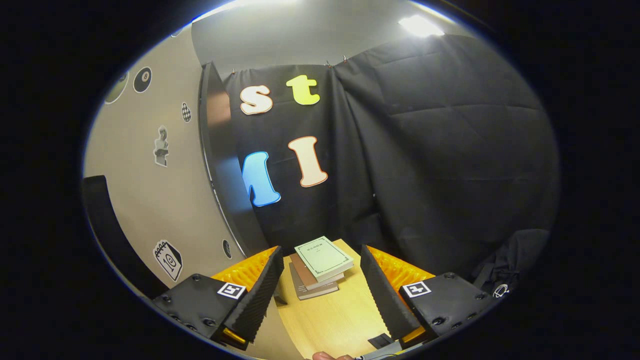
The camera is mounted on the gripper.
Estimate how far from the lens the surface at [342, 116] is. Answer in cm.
I'd estimate 85.2 centimeters.
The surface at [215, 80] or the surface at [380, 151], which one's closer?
It's the surface at [215, 80].
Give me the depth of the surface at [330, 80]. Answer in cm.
It's roughly 84.7 centimeters from the lens.
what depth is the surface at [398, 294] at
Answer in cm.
Estimated at 6.4 centimeters.
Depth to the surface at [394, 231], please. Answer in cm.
Around 81.3 centimeters.
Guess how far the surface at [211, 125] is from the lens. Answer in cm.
28.2 centimeters from the camera.
